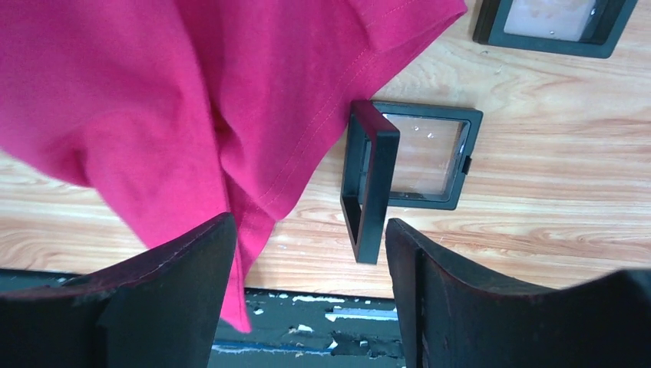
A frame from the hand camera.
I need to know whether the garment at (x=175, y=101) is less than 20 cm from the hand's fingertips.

yes

